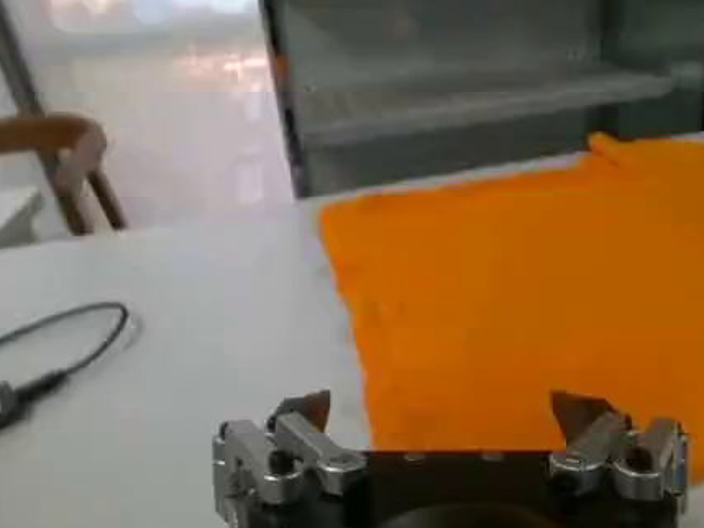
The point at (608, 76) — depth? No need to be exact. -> The depth is 131 centimetres.
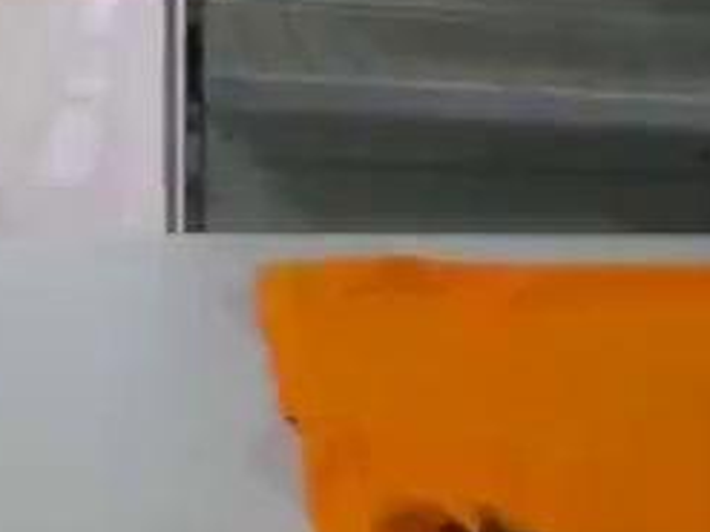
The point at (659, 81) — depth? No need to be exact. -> The depth is 117 centimetres.
